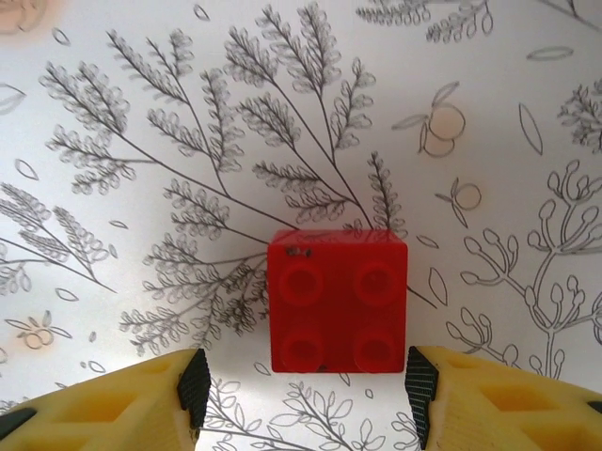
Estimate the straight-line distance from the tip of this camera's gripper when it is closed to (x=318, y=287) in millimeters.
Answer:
24

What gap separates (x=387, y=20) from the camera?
0.300ft

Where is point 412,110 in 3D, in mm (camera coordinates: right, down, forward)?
(28, -30, 95)

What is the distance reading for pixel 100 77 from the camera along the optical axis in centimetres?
9.6

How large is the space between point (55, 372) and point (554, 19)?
0.554ft

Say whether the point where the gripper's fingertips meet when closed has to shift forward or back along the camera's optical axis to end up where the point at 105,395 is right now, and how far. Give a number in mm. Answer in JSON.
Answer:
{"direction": "back", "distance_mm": 23}

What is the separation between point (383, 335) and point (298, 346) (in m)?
0.02

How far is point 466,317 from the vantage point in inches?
4.05

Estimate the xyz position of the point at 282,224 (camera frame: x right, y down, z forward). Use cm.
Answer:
(-0.6, 0.0, 10.1)

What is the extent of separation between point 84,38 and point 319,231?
0.261 feet

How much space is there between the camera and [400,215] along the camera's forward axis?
0.325 feet

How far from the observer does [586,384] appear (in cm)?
10.5

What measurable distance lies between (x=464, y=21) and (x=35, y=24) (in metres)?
0.11

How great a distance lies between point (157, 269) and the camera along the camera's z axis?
10.4 centimetres

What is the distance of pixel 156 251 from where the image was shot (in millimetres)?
103

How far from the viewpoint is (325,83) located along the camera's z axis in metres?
0.09

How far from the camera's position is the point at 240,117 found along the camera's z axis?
3.80 inches

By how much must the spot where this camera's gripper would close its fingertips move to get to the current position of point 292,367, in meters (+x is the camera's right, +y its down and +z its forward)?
(-0.004, -0.002, -0.006)

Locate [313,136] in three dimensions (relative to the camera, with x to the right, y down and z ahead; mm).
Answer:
(3, -23, 97)

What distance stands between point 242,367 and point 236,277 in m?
0.03

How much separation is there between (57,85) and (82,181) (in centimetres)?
2.6

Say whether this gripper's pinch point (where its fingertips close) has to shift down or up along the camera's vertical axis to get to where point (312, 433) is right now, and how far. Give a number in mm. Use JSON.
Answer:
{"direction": "down", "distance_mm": 28}
